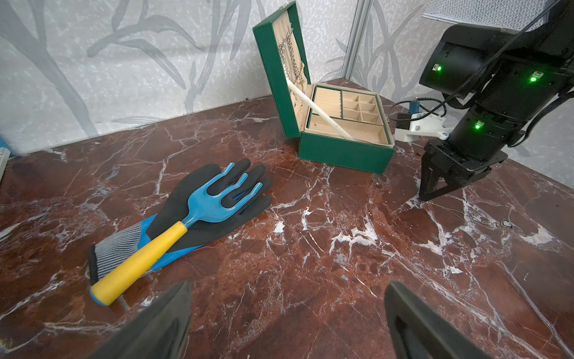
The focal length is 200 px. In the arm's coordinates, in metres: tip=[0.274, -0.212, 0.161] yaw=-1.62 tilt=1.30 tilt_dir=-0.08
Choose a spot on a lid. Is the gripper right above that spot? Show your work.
Lid: pixel (279, 65)
Going straight down, the gripper lands at: (274, 355)
Error right in the picture ≈ -0.009 m, ignoring height (the point only appears right of the landing spot because of the viewpoint)
Error up in the picture ≈ 0.297 m
Picture right, in the arm's axes = (cos(yaw), sin(yaw)) = (cos(-1.62), sin(-1.62)) = (-0.049, -0.999)
Picture up, in the arm's axes = (-sin(yaw), cos(yaw)) = (0.999, -0.049)
Move = error right * picture right + error up * picture up = -0.009 * (-0.049, -0.999) + 0.297 * (0.999, -0.049) = (0.297, -0.006) m
Goal = tip + move = (0.274, -0.212) + (0.297, -0.006) = (0.571, -0.218) m
Distance to move = sqrt(0.297^2 + (-0.006)^2) = 0.297 m
Lined up (within 0.02 m)? 0.297 >= 0.02, so no
